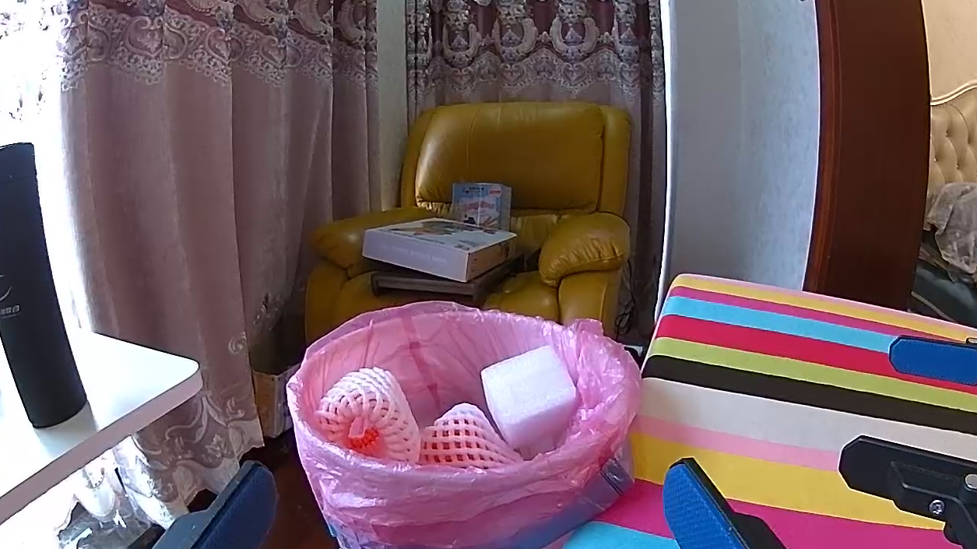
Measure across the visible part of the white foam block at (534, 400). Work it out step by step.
Physical size: about 6.6 cm
Opposite edges: (493, 419), (574, 384)
Size in the image = sqrt((574 - 493)^2 + (419 - 384)^2) = 88 px
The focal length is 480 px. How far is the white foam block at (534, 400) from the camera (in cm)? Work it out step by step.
Distance = focal length * physical size / size in the image = 480 * 6.6 / 88 = 36.0 cm
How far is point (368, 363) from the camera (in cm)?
41.3
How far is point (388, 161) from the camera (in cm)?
176.1
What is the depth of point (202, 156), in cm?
92.9
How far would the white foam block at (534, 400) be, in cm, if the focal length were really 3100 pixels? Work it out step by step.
Distance = focal length * physical size / size in the image = 3100 * 6.6 / 88 = 232.5 cm
